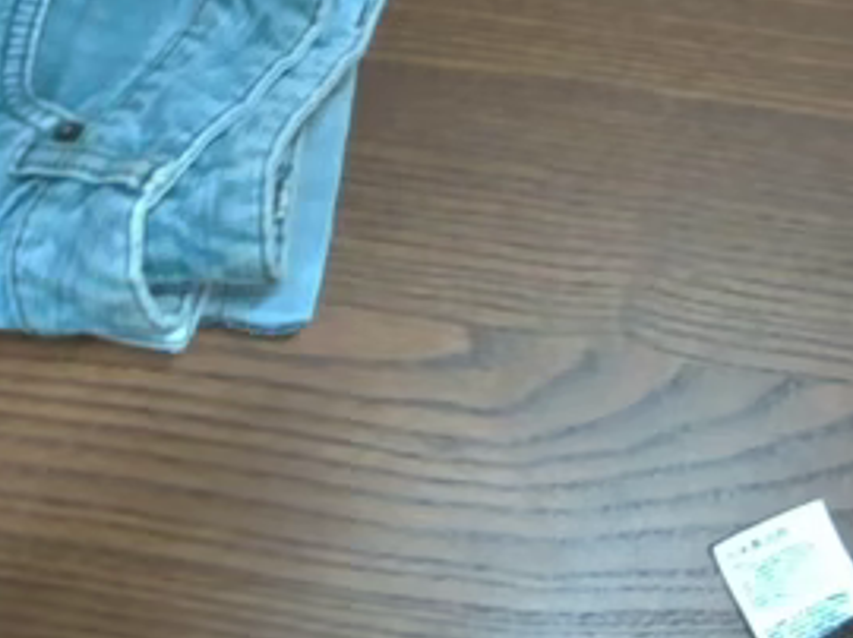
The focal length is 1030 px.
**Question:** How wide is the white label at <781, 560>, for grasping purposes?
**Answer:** Close to 3.5 cm.

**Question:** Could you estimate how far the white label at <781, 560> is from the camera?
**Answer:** That's 29.8 cm.

